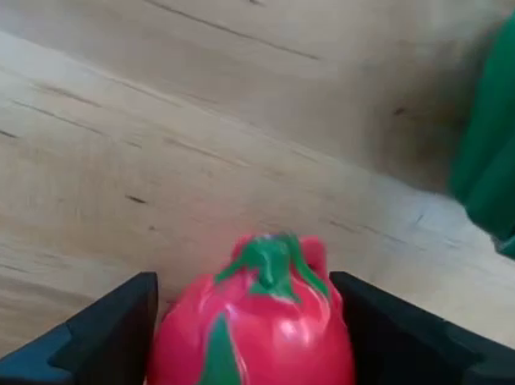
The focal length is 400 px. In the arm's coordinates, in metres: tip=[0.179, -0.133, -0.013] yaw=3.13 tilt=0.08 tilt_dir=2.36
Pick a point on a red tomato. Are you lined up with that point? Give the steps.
Red tomato: at (251, 379)
Where the gripper would land: (246, 290)
Gap right in the image ≈ -0.005 m
Gap up in the image ≈ 0.005 m (measured parallel to the ground, though from here the point appears below the landing spot)
Image right, in the arm's axes = (cos(yaw), sin(yaw)) = (cos(3.13), sin(3.13)) = (-1.000, 0.012)
Image up, in the arm's axes = (-sin(yaw), cos(yaw)) = (-0.012, -1.000)
Move = gap right × image right + gap up × image up = -0.005 × (-1.000, 0.012) + 0.005 × (-0.012, -1.000) = (0.005, -0.005) m
Goal = tip + move = (0.179, -0.133) + (0.005, -0.005) = (0.184, -0.138) m
Distance to move = √(0.005² + (-0.005)²) = 0.007 m
Lined up (within 0.02 m)? 0.007 < 0.02, so yes
